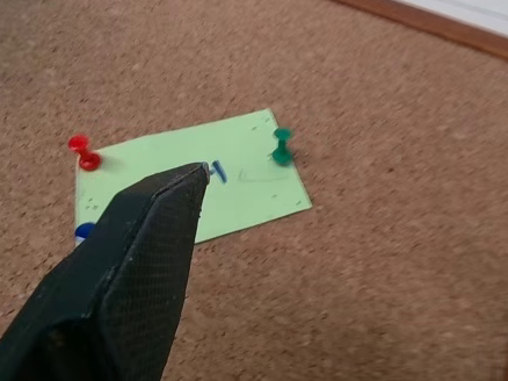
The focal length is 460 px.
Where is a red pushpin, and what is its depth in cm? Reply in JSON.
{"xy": [91, 160], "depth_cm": 16.4}
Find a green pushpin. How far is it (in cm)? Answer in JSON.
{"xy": [282, 155], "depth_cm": 17.0}
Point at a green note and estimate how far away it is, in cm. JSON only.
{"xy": [261, 191], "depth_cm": 16.4}
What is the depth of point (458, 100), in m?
0.206
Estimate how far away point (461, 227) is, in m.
0.161
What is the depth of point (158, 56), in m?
0.210
